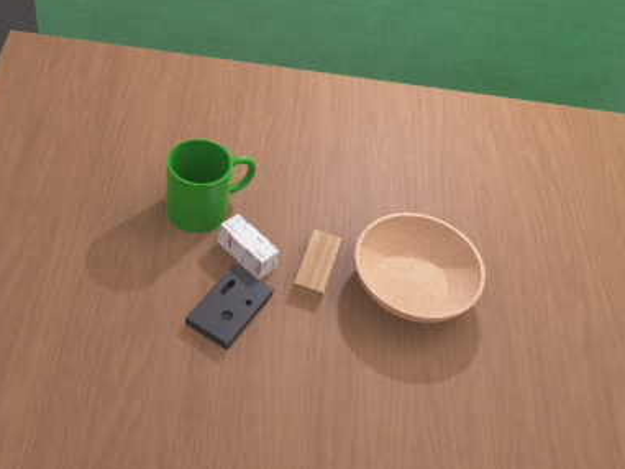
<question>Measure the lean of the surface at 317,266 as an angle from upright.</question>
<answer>90°</answer>
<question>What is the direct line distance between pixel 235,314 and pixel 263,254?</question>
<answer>0.076 m</answer>
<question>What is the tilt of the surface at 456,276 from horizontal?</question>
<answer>39°</answer>
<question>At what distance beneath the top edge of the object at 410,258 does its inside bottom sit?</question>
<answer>0.036 m</answer>
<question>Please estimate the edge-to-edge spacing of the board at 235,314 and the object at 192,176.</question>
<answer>0.064 m</answer>
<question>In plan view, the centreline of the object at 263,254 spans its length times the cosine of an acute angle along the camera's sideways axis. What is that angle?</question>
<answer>45°</answer>
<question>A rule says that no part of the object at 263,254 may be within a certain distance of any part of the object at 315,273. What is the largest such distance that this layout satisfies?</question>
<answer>0.027 m</answer>
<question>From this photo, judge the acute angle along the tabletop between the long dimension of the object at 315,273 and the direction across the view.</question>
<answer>74°</answer>
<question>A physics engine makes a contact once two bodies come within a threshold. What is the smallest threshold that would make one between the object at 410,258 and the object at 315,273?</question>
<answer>0.026 m</answer>
